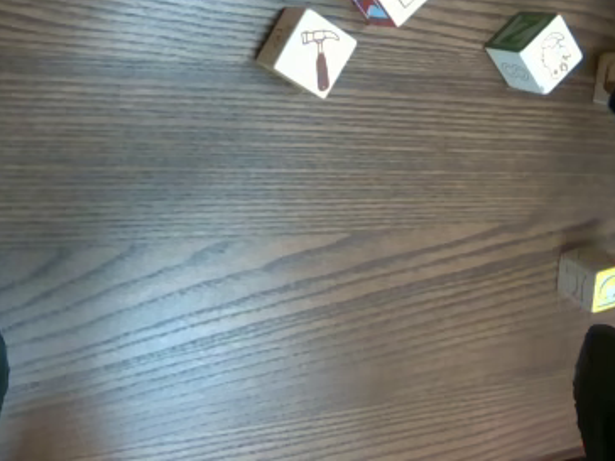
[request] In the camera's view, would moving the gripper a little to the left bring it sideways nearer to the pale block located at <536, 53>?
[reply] no
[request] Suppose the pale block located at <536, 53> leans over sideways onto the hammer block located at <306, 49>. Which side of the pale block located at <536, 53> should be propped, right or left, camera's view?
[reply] left
